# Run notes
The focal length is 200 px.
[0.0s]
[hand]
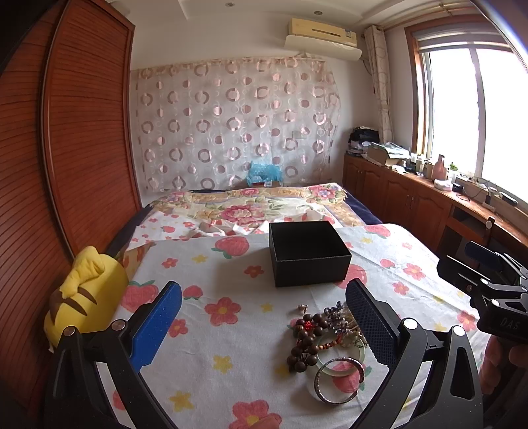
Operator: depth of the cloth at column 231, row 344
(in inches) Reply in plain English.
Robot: Along the camera's viewing axis, the cloth at column 231, row 344 is 9.2 inches out.
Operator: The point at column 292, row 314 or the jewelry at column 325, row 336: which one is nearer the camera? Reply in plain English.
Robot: Looking at the point at column 292, row 314 and the jewelry at column 325, row 336, the camera sits closer to the jewelry at column 325, row 336.
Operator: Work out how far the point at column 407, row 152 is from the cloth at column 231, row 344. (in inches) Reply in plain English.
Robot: The distance separating the point at column 407, row 152 and the cloth at column 231, row 344 is roughly 81.1 inches.
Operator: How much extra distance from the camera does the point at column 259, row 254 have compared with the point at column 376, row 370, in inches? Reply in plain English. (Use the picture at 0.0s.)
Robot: The additional distance from the camera to the point at column 259, row 254, beyond the point at column 376, row 370, is 9.2 inches.
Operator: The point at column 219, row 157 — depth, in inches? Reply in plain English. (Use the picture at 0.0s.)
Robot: The image puts the point at column 219, row 157 at a depth of 80.8 inches.
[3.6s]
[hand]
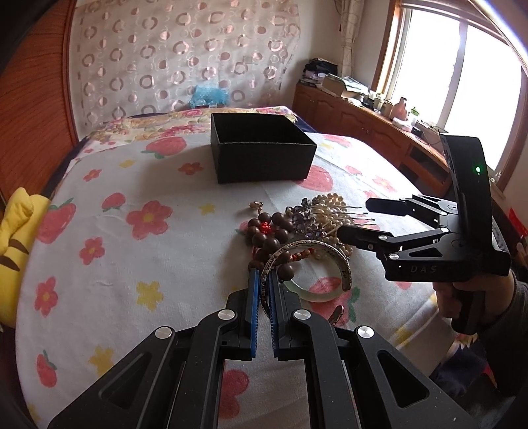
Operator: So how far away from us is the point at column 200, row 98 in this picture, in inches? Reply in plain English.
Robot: Looking through the camera, the point at column 200, row 98 is about 65.6 inches away.
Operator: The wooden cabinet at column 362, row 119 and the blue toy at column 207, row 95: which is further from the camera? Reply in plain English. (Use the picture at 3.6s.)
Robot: Between the wooden cabinet at column 362, row 119 and the blue toy at column 207, row 95, the one lying at greater depth is the blue toy.
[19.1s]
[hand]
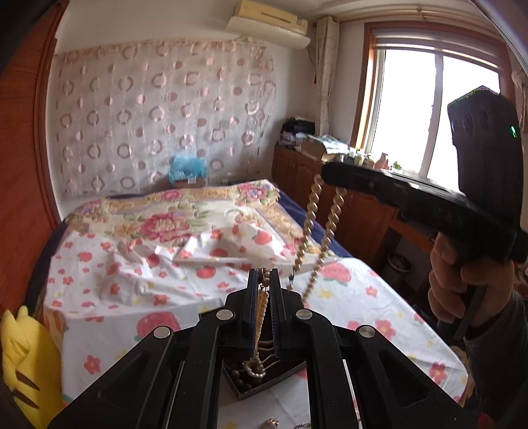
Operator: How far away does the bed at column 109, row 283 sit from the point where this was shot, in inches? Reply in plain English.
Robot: From the lens, the bed at column 109, row 283 is about 20.2 inches away.
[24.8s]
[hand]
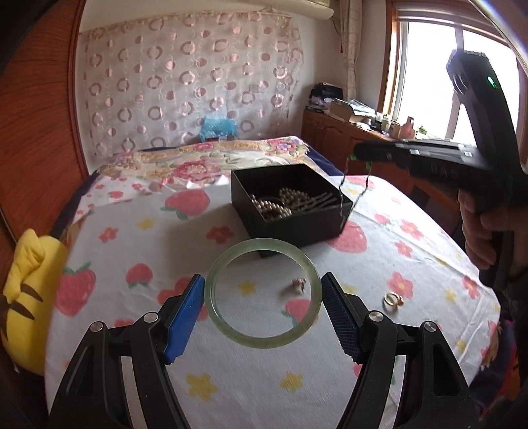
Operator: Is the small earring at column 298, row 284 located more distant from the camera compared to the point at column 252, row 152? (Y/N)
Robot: N
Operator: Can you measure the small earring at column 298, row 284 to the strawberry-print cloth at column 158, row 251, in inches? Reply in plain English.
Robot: Straight-line distance, the small earring at column 298, row 284 to the strawberry-print cloth at column 158, row 251: 6.8 inches.
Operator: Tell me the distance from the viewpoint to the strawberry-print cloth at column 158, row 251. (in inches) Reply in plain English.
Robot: The camera is separated from the strawberry-print cloth at column 158, row 251 by 9.0 inches.
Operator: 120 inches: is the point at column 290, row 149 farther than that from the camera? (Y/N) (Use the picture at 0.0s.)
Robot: N
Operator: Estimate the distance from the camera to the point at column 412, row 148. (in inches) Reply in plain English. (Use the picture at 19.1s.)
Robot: The camera is separated from the point at column 412, row 148 by 52.5 inches.
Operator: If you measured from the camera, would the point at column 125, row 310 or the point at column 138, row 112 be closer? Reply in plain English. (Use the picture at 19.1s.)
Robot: From the camera's viewpoint, the closer of the point at column 125, row 310 and the point at column 138, row 112 is the point at column 125, row 310.
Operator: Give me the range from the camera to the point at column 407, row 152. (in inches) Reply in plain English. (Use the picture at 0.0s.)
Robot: From the lens, the point at column 407, row 152 is about 58.4 inches away.
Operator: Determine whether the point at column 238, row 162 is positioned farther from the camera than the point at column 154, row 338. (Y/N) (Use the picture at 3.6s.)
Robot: Y
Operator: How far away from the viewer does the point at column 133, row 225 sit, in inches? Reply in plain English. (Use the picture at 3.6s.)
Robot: Along the camera's viewing axis, the point at column 133, row 225 is 7.2 inches out.
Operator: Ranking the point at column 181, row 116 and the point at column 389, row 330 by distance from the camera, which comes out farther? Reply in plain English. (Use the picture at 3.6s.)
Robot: Comparing the point at column 181, row 116 with the point at column 389, row 330, the object at greater depth is the point at column 181, row 116.
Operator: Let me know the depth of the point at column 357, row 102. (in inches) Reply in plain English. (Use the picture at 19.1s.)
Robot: The estimated depth of the point at column 357, row 102 from the camera is 61.0 inches.
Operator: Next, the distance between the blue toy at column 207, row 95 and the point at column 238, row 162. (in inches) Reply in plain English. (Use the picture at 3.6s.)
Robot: The distance separating the blue toy at column 207, row 95 and the point at column 238, row 162 is roughly 77.0 inches.
